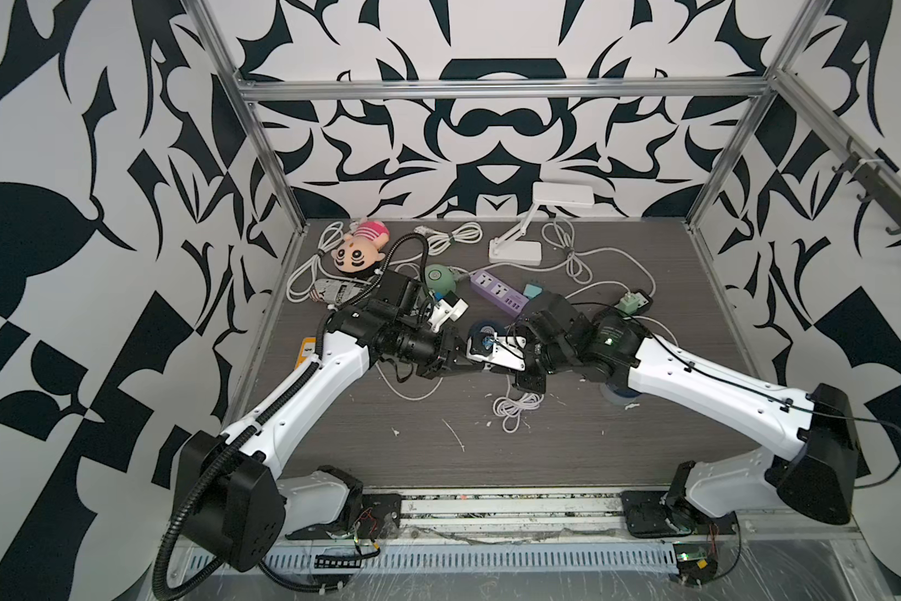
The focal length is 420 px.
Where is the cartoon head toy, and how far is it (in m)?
(364, 241), 1.068 m
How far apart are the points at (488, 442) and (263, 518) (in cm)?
50.5
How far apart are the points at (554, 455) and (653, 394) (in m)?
0.375
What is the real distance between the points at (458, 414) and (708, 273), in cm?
78.4
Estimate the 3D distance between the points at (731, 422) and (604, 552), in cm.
42.0
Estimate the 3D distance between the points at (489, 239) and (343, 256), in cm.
38.5
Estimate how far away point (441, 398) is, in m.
0.896
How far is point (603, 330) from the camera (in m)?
0.547
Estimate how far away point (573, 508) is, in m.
0.767
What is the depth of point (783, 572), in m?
0.704
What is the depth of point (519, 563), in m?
0.713
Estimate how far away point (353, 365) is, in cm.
52.0
